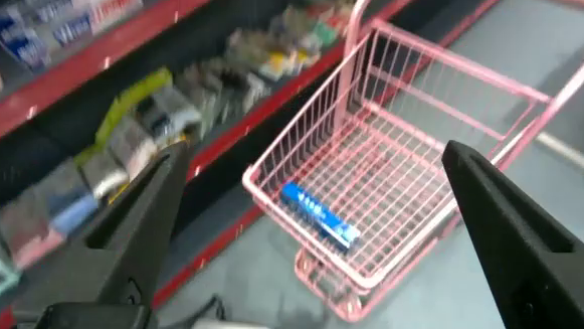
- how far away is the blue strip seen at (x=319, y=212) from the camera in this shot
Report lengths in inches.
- 27.9 inches.
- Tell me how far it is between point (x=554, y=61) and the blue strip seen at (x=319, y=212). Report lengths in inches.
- 59.8 inches.
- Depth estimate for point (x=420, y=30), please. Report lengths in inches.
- 61.1 inches.
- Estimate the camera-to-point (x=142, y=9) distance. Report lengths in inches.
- 24.8 inches.
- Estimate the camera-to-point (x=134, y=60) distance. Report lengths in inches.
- 38.7 inches.
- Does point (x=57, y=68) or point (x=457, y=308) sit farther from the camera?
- Point (x=457, y=308).
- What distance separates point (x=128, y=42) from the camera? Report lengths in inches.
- 24.7 inches.
